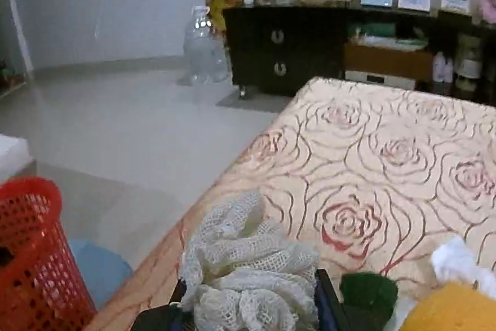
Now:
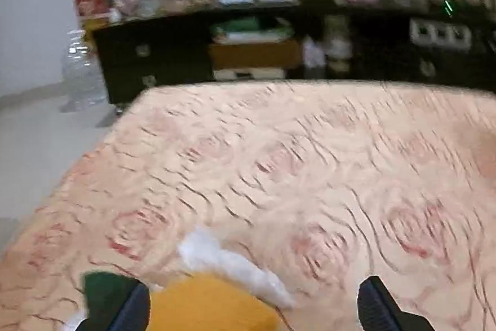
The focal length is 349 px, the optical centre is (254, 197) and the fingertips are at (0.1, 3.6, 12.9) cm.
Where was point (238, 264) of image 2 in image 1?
[492, 280]
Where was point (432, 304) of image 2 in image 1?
out of view
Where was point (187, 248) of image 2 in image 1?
[439, 257]
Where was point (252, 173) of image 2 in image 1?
[453, 187]
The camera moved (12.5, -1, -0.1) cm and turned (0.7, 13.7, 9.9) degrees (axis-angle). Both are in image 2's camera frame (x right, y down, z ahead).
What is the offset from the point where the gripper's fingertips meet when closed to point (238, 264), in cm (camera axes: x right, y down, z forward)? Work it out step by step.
Same point in image 1: (492, 280)
Lens distortion: too large to triangulate
Depth ≈ 22.8 cm
Right of the camera = (x - centre x) · depth / focal length = (238 - 254) · 22.8 / 349 = -1.0 cm
Down from the camera = (y - centre y) · depth / focal length = (264 - 197) · 22.8 / 349 = 4.4 cm
From the fingertips = (right, down, depth) - fingertips = (-1.0, 4.4, 22.8) - (0.1, 3.6, 12.9) = (-1.1, 0.8, 9.9) cm
Between the fingers? no
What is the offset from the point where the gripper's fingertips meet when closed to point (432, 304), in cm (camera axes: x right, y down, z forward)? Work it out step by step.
Same point in image 1: out of view, so can't triangulate
Depth ≈ 22.0 cm
Right of the camera ≈ 12.9 cm
Down from the camera ≈ 7.8 cm
From the fingertips = (right, down, depth) - fingertips = (12.9, 7.8, 22.0) - (0.1, 3.6, 12.9) = (12.8, 4.2, 9.1) cm
Between the fingers? no
